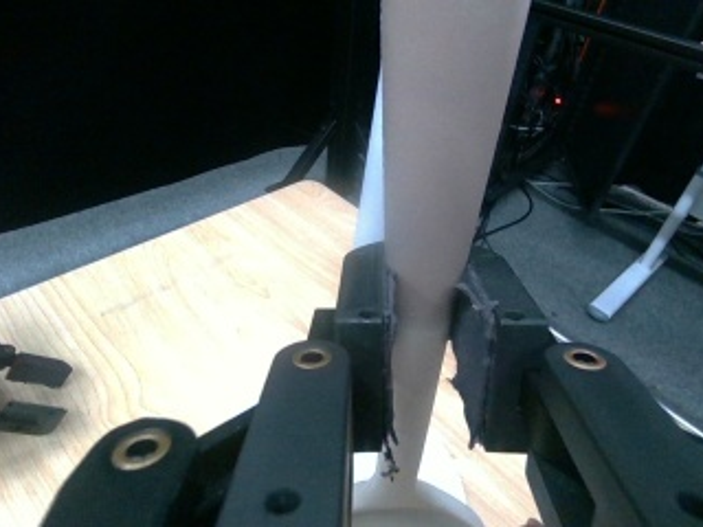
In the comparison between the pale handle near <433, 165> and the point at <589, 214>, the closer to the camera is the pale handle near <433, 165>.
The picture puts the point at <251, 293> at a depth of 52.2 cm.
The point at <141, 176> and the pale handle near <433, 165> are 154.4 cm apart.
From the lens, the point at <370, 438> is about 8.1 cm away.
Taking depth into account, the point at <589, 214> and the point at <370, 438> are 192.3 cm apart.
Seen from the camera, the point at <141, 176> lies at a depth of 145.6 cm.
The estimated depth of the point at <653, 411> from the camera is 5.9 cm.
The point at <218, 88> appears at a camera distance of 147.9 cm.
